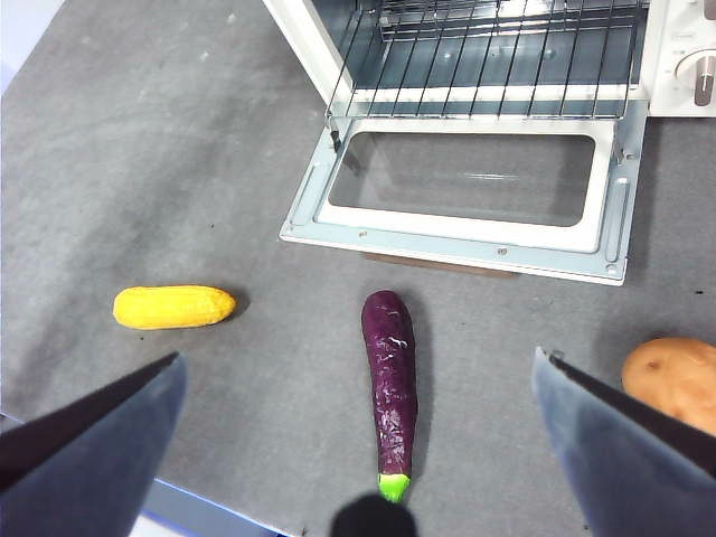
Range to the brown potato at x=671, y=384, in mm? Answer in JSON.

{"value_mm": 304}

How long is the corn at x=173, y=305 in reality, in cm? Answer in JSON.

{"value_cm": 12.9}

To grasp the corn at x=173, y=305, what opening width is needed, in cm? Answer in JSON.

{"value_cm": 4.1}

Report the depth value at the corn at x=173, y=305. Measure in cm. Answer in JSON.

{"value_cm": 48.1}

